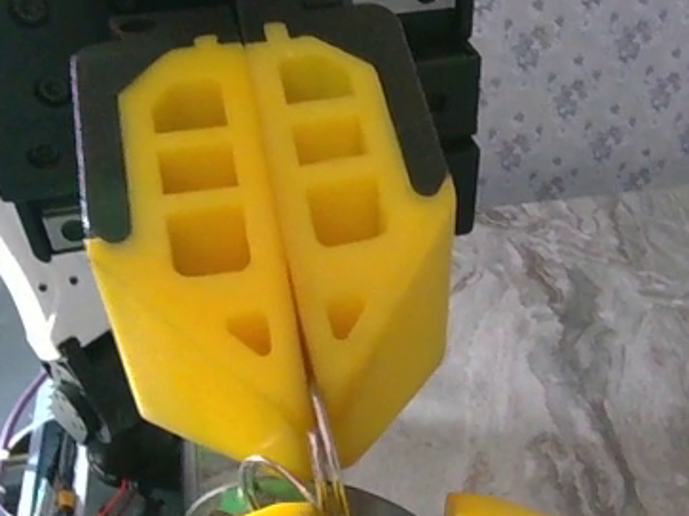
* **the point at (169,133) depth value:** 0.107 meters
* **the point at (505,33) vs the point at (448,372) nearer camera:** the point at (448,372)
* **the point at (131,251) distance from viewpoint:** 0.097 meters
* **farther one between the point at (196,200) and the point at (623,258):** the point at (623,258)
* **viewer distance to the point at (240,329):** 0.094 meters
